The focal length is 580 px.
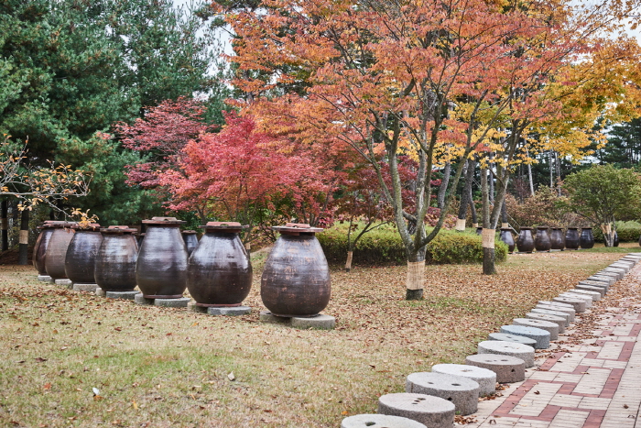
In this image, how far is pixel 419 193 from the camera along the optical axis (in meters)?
12.0

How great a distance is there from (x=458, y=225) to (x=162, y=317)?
1789cm

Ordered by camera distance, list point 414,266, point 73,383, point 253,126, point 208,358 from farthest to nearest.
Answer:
1. point 253,126
2. point 414,266
3. point 208,358
4. point 73,383

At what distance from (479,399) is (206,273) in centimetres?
458

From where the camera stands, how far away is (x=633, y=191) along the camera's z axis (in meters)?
24.5

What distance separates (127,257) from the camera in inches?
403

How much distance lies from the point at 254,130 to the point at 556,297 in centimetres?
700

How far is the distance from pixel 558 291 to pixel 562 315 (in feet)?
11.7

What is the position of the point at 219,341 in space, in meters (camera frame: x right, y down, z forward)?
(-1.07, 1.34, 6.09)

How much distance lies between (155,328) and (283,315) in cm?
174

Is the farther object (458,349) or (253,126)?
(253,126)

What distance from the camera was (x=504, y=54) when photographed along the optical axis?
10922 millimetres

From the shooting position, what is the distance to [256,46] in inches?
409

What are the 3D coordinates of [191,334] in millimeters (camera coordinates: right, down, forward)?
(-1427, 1341, 6398)

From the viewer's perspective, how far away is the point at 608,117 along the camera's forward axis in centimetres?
1336

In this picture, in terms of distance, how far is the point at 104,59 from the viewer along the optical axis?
1936 centimetres

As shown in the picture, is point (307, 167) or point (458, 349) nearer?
point (458, 349)

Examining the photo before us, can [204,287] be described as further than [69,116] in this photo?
No

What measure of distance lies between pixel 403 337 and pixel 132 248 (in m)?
5.55

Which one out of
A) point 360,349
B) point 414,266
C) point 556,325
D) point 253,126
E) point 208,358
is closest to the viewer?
point 208,358

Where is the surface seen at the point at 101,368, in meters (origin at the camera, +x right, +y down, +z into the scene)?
(-1.82, 1.28, 4.78)

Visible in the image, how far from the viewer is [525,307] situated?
9781mm

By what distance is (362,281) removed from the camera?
45.5ft
